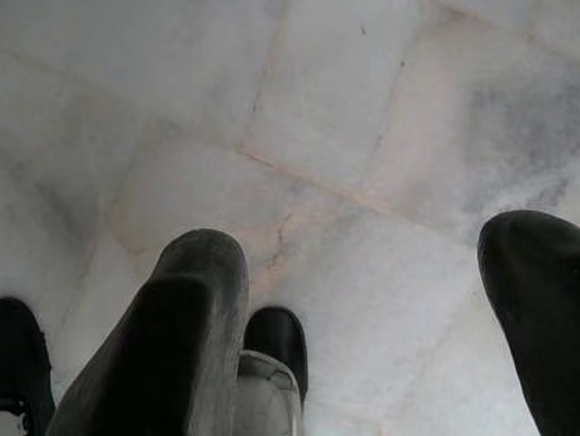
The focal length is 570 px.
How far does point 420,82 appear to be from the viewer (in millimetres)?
642

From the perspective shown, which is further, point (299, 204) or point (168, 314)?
point (299, 204)

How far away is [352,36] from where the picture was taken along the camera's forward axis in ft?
2.123

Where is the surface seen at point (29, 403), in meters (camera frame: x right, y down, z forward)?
(-0.267, 0.190, 0.578)

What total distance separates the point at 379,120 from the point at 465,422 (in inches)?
13.98

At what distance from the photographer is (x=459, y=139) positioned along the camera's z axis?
25.11 inches

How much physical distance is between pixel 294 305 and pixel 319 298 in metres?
0.029

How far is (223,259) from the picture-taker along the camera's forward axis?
0.086m

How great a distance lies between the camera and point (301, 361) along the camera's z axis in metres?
0.614

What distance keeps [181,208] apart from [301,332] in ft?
0.643

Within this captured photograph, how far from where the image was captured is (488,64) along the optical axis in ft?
2.102

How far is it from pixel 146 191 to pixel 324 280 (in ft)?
0.749

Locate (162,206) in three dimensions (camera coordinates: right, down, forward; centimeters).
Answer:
(-14.6, -1.2, 64.6)

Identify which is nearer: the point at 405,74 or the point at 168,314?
the point at 168,314

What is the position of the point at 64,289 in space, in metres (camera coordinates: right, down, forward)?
(-0.258, 0.082, 0.646)

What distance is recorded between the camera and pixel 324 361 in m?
0.632

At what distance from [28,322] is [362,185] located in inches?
16.10

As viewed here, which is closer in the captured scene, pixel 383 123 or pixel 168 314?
pixel 168 314

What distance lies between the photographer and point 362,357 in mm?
631

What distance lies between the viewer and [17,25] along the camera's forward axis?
2.175ft

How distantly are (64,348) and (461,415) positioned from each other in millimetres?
456
